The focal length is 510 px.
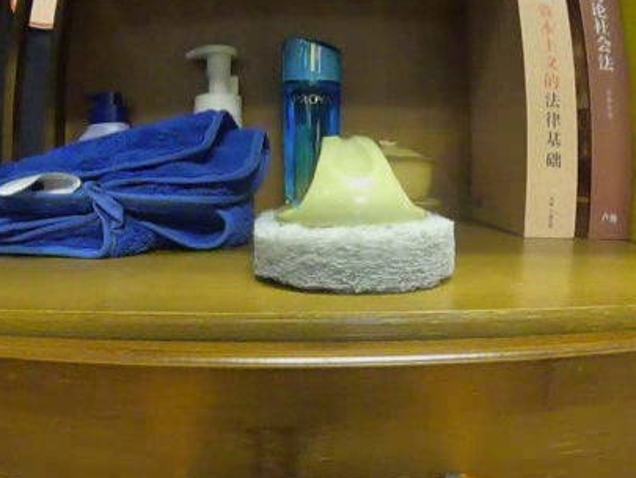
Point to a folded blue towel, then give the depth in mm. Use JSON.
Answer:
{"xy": [109, 189], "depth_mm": 271}

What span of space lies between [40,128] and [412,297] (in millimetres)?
475

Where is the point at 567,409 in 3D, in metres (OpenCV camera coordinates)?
(0.081, 0.061, 0.143)

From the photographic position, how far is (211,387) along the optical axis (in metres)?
0.137

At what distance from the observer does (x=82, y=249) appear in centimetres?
26.3

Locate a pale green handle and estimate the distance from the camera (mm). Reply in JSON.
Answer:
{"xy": [352, 209], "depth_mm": 191}

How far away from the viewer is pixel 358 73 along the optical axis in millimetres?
525

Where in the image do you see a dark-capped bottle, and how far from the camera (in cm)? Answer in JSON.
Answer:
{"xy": [104, 113], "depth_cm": 47.7}

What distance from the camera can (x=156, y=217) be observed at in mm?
273

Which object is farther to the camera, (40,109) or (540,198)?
(40,109)

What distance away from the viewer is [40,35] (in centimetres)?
45.4

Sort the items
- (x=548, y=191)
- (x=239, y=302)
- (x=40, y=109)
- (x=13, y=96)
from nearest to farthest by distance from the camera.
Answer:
1. (x=239, y=302)
2. (x=548, y=191)
3. (x=13, y=96)
4. (x=40, y=109)

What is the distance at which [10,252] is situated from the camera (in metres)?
0.274

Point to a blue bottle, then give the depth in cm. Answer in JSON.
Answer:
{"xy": [310, 107], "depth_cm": 46.3}

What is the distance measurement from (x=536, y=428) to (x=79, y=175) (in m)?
0.277

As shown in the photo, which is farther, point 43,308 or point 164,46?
point 164,46

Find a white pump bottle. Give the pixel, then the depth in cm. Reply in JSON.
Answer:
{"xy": [215, 82], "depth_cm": 48.7}

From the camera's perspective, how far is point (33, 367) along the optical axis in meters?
0.135

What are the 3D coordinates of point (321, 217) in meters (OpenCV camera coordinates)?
(0.001, -0.009, 0.192)

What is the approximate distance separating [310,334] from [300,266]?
0.044 meters

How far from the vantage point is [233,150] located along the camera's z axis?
1.113 ft

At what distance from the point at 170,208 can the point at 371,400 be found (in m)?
0.174

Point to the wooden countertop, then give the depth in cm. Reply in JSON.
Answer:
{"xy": [171, 301], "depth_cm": 16.9}
